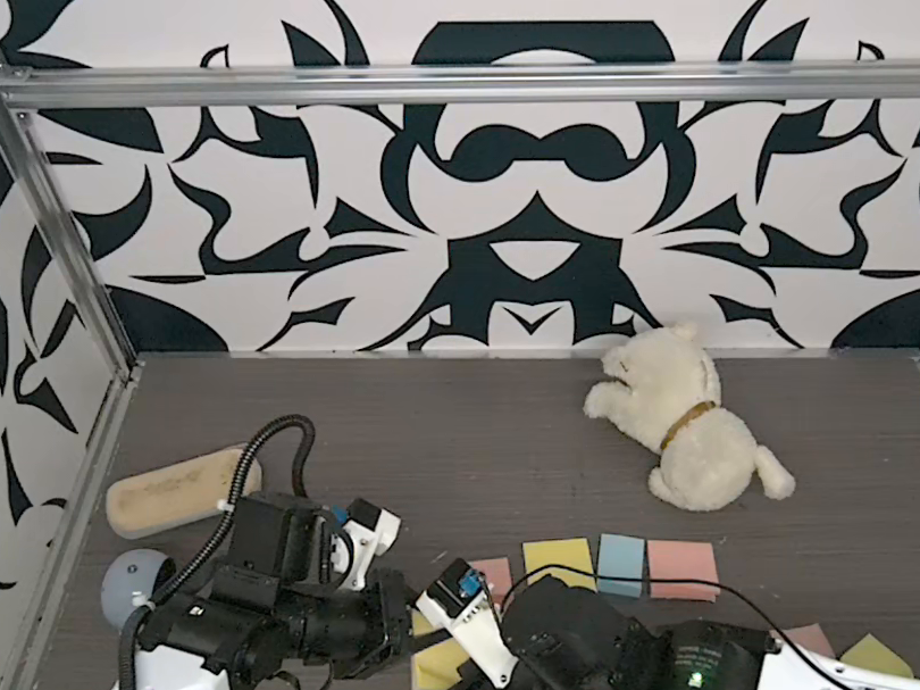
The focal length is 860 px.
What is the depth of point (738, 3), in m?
0.89
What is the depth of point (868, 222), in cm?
110.5
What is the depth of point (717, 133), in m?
1.01
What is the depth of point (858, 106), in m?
0.98
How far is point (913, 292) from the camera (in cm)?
118.2
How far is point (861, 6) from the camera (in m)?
0.90
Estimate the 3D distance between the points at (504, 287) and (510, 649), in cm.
71.5
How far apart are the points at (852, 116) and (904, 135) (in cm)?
7.5
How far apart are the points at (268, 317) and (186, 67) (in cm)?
35.9
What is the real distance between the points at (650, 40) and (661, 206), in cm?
21.8
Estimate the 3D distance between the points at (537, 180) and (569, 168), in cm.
4.1
